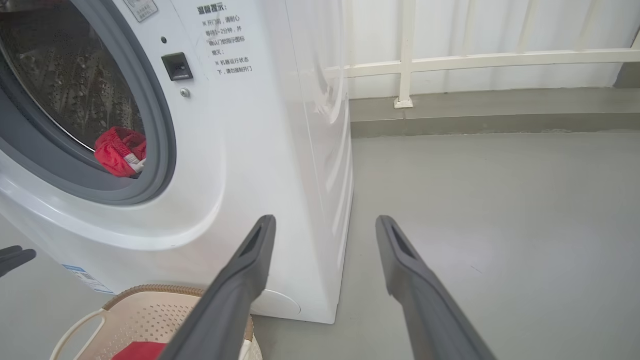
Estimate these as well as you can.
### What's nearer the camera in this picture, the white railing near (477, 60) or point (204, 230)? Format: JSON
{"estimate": "point (204, 230)"}

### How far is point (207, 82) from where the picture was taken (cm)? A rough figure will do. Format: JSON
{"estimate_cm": 23}

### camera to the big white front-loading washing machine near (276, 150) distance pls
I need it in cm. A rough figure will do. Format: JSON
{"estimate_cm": 24}

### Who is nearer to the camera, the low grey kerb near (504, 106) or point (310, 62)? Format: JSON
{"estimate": "point (310, 62)"}

